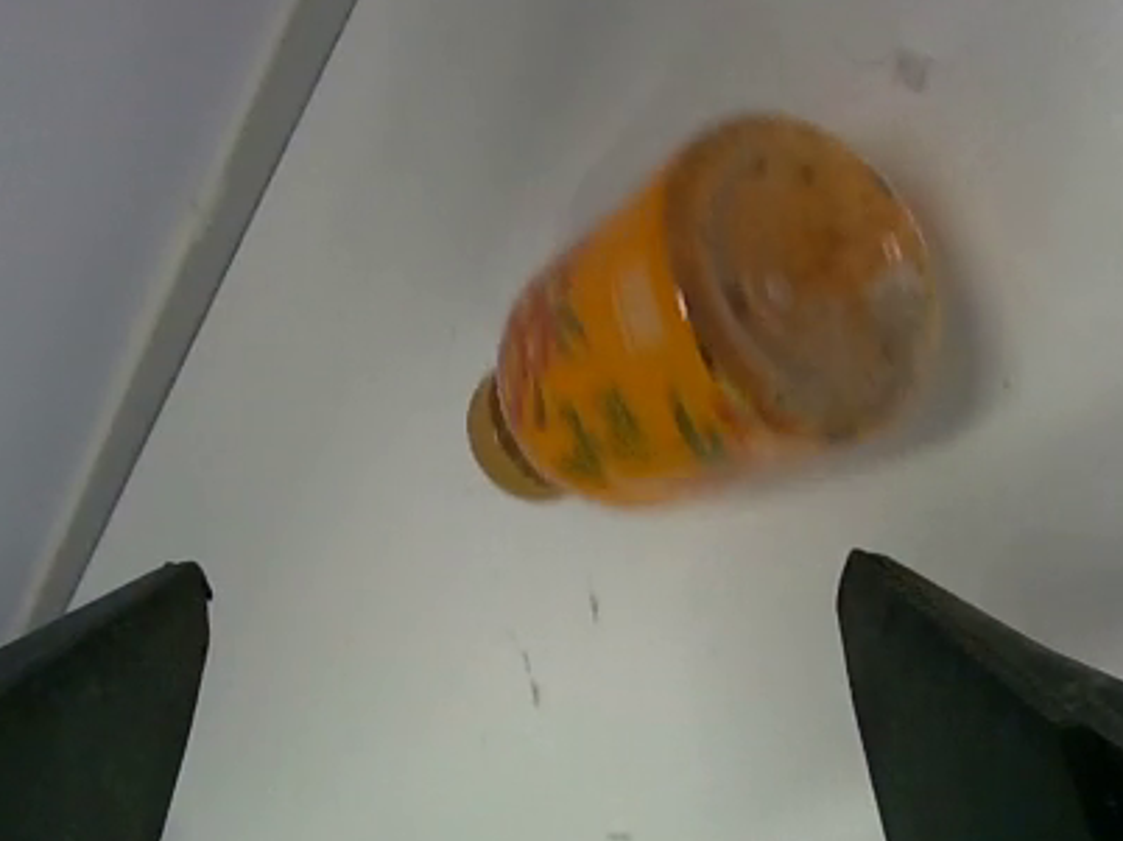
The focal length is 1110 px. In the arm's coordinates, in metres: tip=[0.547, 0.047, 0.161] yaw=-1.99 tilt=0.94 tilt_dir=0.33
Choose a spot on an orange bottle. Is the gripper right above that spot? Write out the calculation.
Orange bottle: pixel (738, 322)
Going straight down, the gripper lands at: (946, 421)
Error right in the picture ~ -0.007 m
Error up in the picture ~ 0.029 m
Picture right, in the arm's axes = (cos(yaw), sin(yaw)) = (cos(-1.99), sin(-1.99)) = (-0.407, -0.913)
Picture up, in the arm's axes = (-sin(yaw), cos(yaw)) = (0.913, -0.407)
Move = error right * picture right + error up * picture up = -0.007 * (-0.407, -0.913) + 0.029 * (0.913, -0.407) = (0.029, -0.005) m
Goal = tip + move = (0.547, 0.047) + (0.029, -0.005) = (0.576, 0.042) m
Length of the move = sqrt(0.029**2 + (-0.005)**2) = 0.029 m
Lined up (within 0.02 m)? 0.029 >= 0.02, so no
